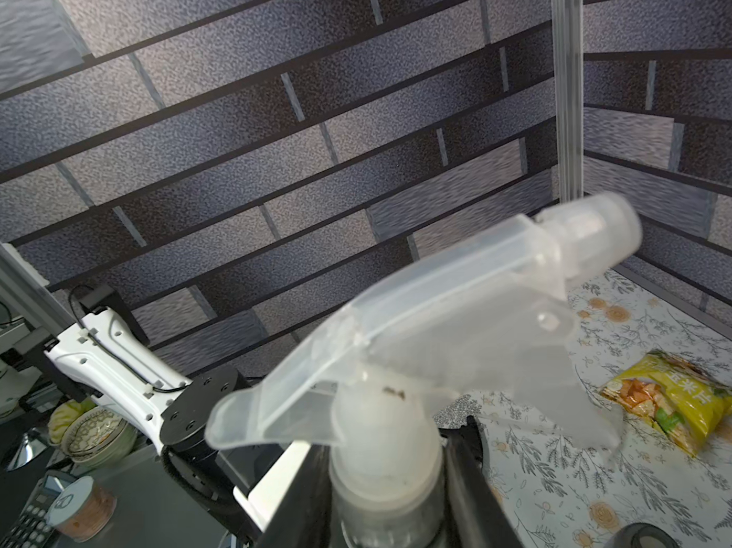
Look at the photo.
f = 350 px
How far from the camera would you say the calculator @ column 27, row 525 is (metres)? 0.646 metres.
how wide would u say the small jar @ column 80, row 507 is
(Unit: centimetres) 9.3 centimetres.
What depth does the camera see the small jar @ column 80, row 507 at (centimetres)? 59.7 centimetres.
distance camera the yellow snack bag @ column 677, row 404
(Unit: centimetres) 47.4 centimetres.
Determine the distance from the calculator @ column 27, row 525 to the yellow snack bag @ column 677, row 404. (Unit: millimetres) 1101 millimetres.
